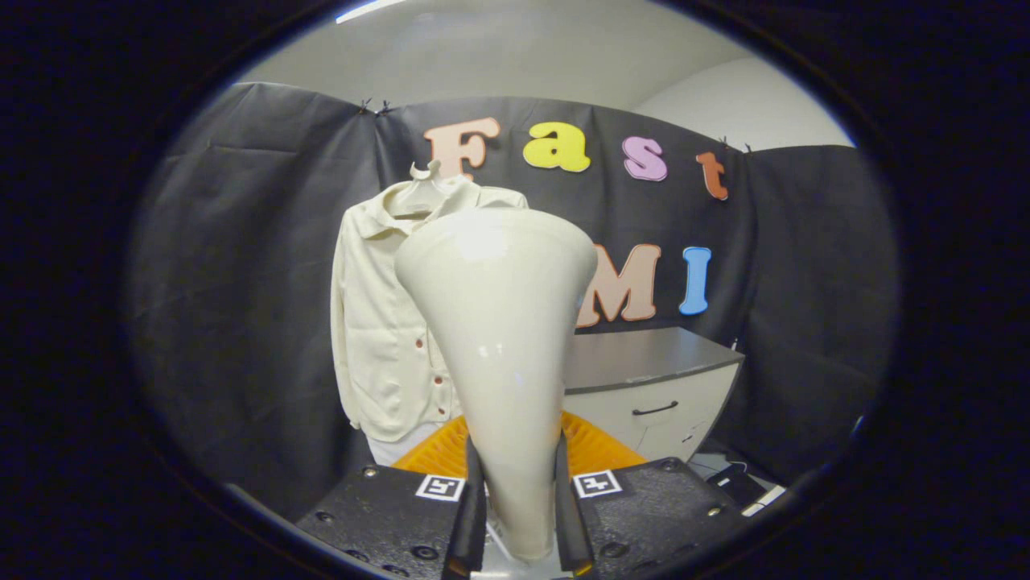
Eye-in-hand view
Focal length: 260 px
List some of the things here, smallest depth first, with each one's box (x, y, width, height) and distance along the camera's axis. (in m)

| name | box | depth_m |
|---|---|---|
| clothes hanger | [387, 160, 69, 58] | 0.451 |
| cream button jacket | [331, 161, 197, 281] | 0.453 |
| white drawer cabinet | [564, 328, 180, 133] | 0.463 |
| colorful letter | [424, 118, 77, 59] | 0.736 |
| colorful letter | [523, 122, 68, 50] | 0.767 |
| colorful letter | [622, 136, 46, 45] | 0.791 |
| colorful letter | [695, 152, 33, 49] | 0.798 |
| colorful letter | [576, 244, 85, 84] | 0.872 |
| colorful letter | [678, 246, 33, 69] | 0.873 |

